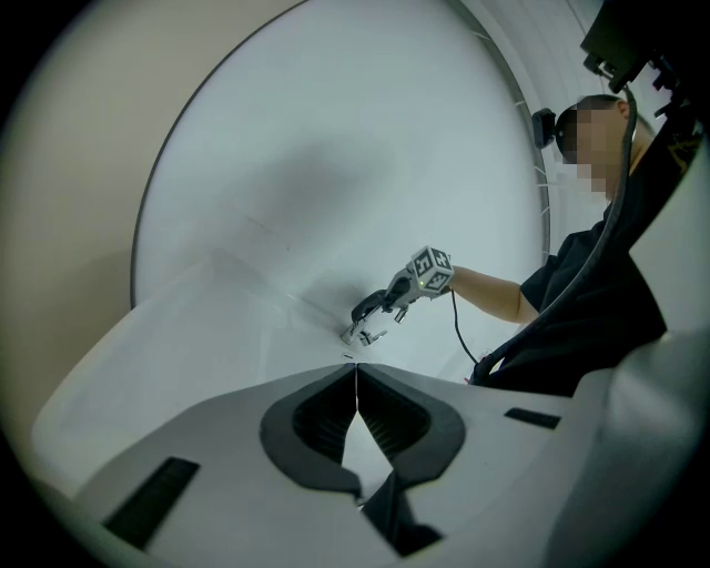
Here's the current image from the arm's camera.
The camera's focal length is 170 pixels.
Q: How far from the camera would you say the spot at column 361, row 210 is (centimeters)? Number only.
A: 50.8
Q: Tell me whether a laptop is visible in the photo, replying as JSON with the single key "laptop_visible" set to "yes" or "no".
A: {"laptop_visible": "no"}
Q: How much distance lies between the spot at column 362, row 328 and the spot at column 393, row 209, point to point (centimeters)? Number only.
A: 44.1
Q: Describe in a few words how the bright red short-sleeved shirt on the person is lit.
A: The shirt is black, not red.
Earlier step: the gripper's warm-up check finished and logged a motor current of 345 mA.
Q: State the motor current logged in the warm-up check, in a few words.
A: 345 mA
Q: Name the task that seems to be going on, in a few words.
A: Handling something small with a hand-held gripper
